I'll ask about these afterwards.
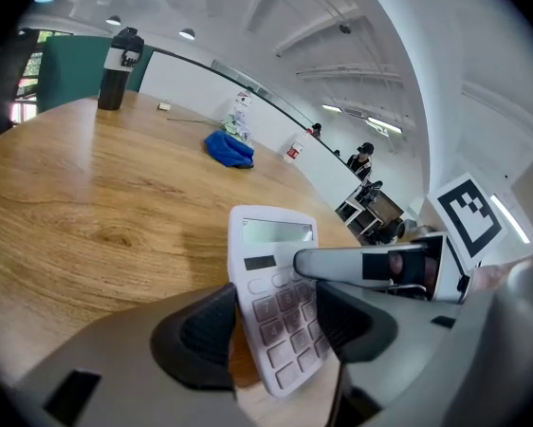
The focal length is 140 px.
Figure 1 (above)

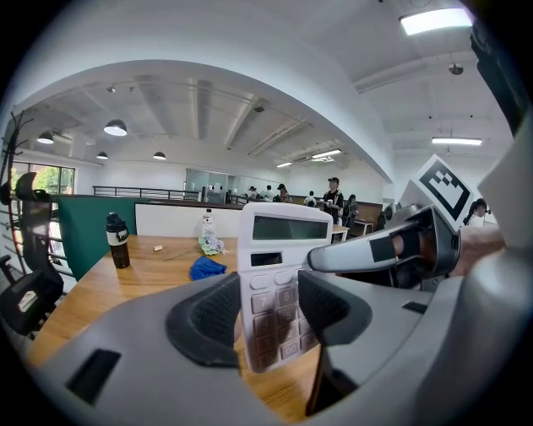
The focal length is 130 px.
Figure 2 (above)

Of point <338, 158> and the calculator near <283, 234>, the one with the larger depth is point <338, 158>.
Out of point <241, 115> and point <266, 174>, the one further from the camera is point <266, 174>.
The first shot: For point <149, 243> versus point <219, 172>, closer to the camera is point <149, 243>.
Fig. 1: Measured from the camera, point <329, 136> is 472.8 cm away.
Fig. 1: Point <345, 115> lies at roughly 429.9 cm from the camera.
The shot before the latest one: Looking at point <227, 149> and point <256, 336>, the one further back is point <227, 149>.
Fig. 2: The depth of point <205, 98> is 255.8 cm.
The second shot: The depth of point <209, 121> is 369.5 cm.
